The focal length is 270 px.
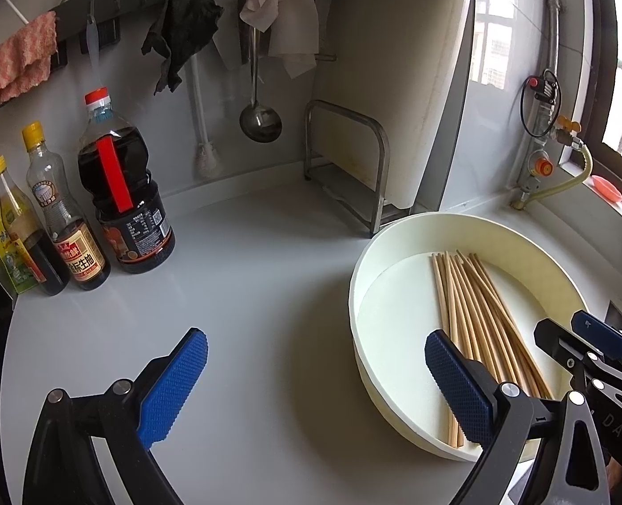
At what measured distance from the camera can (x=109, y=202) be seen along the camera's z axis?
0.273 m

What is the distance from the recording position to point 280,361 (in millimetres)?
258

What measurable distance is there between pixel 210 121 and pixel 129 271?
0.271 m

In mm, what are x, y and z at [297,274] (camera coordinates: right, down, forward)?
(-17, 28, 348)

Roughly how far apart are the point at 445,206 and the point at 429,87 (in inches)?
7.76

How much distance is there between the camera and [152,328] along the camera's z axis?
27.9 cm

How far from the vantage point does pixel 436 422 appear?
0.181 m

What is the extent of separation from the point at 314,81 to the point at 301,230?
27.9 cm

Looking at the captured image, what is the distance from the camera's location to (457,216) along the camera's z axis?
1.010 ft

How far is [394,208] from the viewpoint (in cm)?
40.3

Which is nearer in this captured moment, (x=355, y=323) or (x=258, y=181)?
(x=355, y=323)

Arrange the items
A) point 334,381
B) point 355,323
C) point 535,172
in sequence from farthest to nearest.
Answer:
point 535,172 → point 334,381 → point 355,323

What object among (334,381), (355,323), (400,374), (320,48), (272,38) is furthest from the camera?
(320,48)

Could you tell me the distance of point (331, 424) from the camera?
0.209 metres

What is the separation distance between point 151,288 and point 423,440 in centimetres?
35.7

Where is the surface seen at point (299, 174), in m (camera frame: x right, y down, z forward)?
(-0.023, -0.157, 0.530)

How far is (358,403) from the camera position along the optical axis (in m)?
0.224

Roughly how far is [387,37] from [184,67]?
29.7 centimetres

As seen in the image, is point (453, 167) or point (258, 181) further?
point (258, 181)

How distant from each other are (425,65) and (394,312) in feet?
0.917

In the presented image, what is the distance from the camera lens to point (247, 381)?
240mm

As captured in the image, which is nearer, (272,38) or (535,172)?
(272,38)

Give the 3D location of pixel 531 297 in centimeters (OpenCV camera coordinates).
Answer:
(29.4, 6.0, 27.2)
